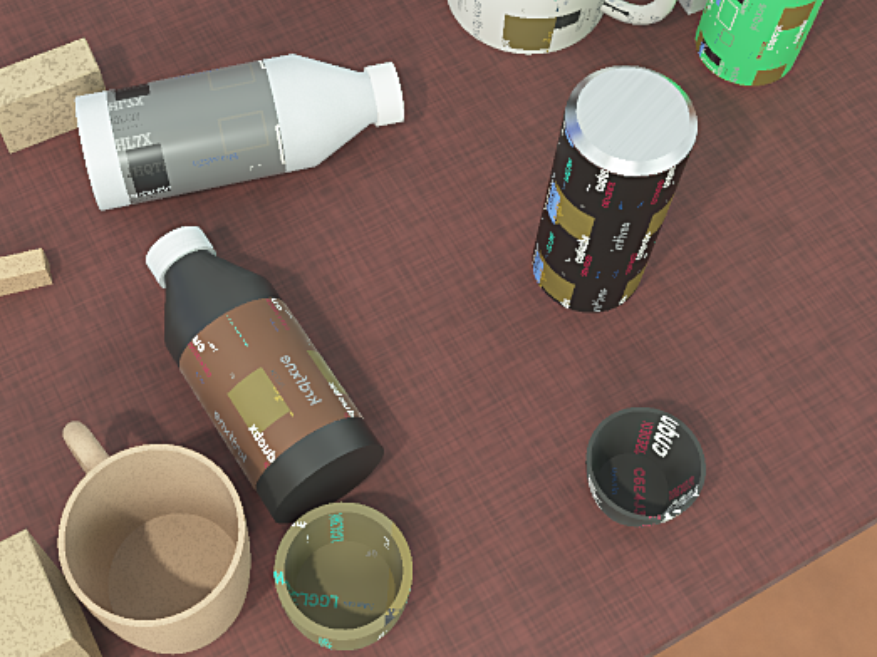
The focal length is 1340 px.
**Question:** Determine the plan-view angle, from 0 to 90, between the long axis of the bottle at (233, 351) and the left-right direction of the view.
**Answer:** 56°

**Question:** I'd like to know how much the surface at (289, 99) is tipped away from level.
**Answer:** 21°

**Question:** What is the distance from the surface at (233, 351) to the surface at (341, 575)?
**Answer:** 108 millimetres

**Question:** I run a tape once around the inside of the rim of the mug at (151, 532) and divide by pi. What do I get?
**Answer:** 67 millimetres

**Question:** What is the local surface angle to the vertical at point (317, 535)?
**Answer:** 5°

